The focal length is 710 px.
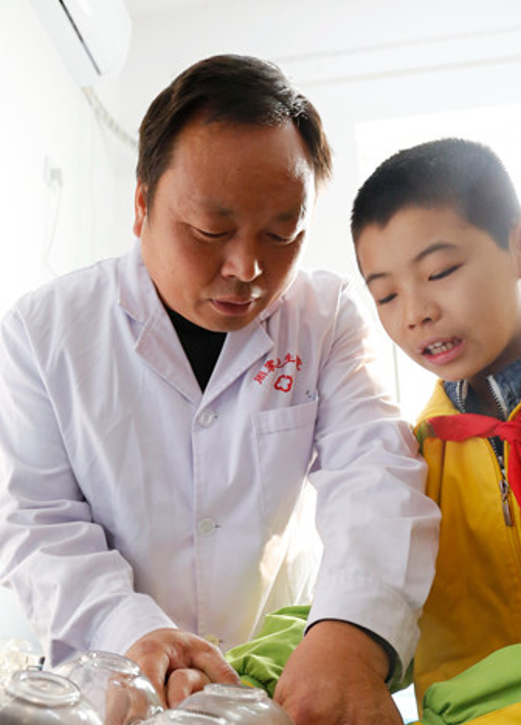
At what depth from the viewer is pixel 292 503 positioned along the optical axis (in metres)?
1.15

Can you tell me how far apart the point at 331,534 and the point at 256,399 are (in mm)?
295

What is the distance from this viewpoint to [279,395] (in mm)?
1133

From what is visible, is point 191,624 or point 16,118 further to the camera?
point 16,118

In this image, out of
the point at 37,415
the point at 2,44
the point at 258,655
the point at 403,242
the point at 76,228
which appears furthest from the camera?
the point at 76,228

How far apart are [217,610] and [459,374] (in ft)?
1.69

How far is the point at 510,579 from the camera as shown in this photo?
0.82 m

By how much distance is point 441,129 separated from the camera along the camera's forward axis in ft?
9.03

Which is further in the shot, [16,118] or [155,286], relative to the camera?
[16,118]

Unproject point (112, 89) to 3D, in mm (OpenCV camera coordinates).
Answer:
(-601, -1088, 2929)

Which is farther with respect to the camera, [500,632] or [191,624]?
[191,624]

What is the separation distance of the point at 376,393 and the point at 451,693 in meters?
0.61

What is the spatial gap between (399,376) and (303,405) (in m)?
1.47

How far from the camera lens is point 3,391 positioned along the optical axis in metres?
1.15

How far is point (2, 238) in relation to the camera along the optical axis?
1.98 m

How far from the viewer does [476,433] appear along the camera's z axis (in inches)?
34.8

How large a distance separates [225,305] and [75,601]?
457 millimetres

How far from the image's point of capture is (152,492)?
1.07m

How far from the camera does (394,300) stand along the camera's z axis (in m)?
0.95

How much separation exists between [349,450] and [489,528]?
9.2 inches

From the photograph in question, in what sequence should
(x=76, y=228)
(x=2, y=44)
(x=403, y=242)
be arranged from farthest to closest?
(x=76, y=228), (x=2, y=44), (x=403, y=242)

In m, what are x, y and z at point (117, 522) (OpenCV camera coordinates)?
(-0.22, 0.25, 1.07)

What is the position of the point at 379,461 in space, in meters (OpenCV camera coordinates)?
(0.15, 0.13, 0.93)
